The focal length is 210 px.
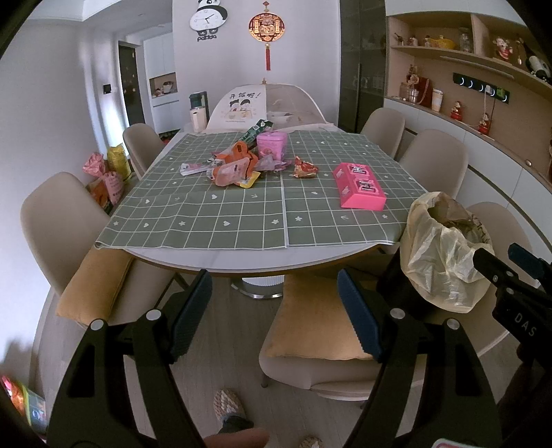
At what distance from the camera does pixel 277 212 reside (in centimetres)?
44.1

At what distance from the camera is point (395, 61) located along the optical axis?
112.5 cm

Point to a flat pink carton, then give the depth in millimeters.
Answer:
(359, 188), 440 millimeters

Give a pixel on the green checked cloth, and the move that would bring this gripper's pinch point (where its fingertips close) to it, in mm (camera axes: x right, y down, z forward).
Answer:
(221, 221), offset (-108, -33, 294)

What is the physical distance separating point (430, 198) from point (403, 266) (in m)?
0.165

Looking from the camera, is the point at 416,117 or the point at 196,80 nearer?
the point at 416,117

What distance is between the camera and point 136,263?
725 millimetres

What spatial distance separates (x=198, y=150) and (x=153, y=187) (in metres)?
0.291

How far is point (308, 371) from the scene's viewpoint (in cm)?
44.6

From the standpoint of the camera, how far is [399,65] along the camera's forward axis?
1.145 meters

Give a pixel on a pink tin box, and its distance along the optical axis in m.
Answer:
[272,145], 0.579 m

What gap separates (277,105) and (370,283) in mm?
982

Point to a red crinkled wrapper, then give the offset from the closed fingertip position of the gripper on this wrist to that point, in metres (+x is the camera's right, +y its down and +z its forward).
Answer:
[304,169], offset (0.082, -0.172, 0.429)

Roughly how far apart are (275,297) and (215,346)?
41.4 centimetres

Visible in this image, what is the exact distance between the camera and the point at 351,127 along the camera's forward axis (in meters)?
1.989

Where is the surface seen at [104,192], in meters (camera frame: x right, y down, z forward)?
(-1.855, -0.301, 1.744)

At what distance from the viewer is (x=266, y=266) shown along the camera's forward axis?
1.106ft

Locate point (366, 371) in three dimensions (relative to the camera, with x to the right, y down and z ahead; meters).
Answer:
(0.242, 0.397, 0.411)

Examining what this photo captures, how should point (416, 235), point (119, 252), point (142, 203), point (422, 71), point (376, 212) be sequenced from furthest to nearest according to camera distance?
1. point (422, 71)
2. point (119, 252)
3. point (142, 203)
4. point (376, 212)
5. point (416, 235)

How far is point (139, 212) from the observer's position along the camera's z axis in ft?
1.499

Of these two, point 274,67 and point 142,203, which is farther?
point 274,67
